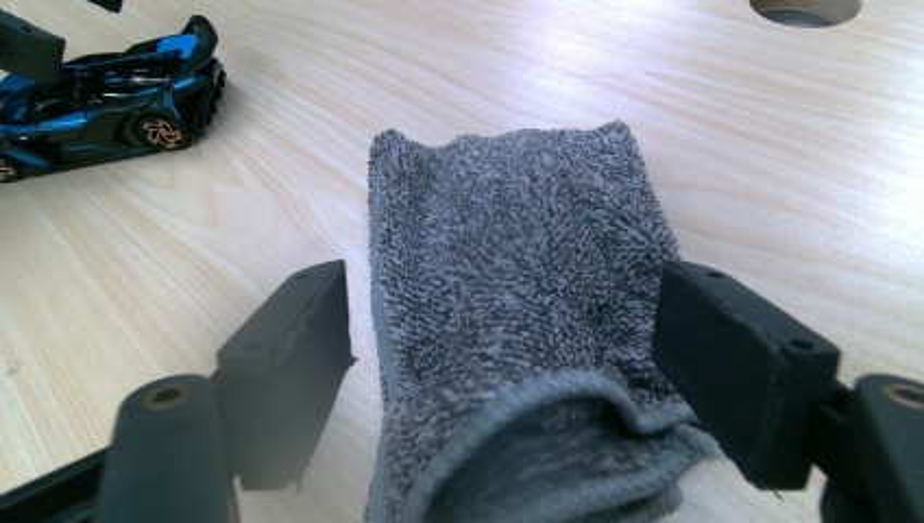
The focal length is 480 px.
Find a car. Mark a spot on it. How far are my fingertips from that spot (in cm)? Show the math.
Where the fingertips would meet: pixel (498, 288), depth ≈ 11.2 cm
Car: pixel (127, 105), depth ≈ 22.1 cm
Ahead = object depth - fingertip depth = 22.1 - 11.2 = 10.9 cm
Right of the fingertips ≈ -16.6 cm
Down from the fingertips ≈ -8.0 cm
Straight-line distance = sqrt(ahead^2 + right^2 + down^2) = sqrt(10.9^2 + (-16.6)^2 + (-8.0)^2) = 21.4 cm
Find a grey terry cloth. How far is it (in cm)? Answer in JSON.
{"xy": [537, 430], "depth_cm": 9.0}
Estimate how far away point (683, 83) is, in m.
0.22
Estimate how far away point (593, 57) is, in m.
0.24
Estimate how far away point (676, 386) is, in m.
0.09
